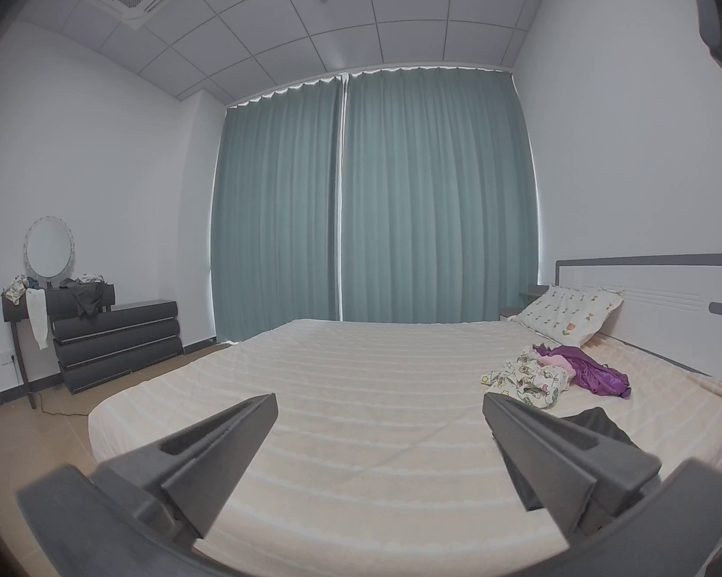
What is the distance between point (234, 106) and point (429, 286), measured point to point?
(A) 2.2 m (B) 3.1 m (C) 6.6 m (D) 4.5 m

B

how far is it point (236, 380) to point (338, 125)
(A) 5.1 m (B) 7.6 m (C) 3.4 m (D) 2.2 m

D

I'd like the distance from the camera to point (467, 180).
(A) 3.3 m (B) 0.9 m (C) 1.7 m

C

Point (338, 125) is how far from the camera?
(A) 1.9 m (B) 1.1 m

A

how far away is point (326, 215) from point (197, 206)
(A) 2.4 m (B) 1.5 m

B

how about point (326, 215), is it farther than 4.2 m from the camera
(A) No (B) Yes

A

Depth order question: does point (234, 106) come after point (429, 286) going away from the camera?
(A) Yes (B) No

A

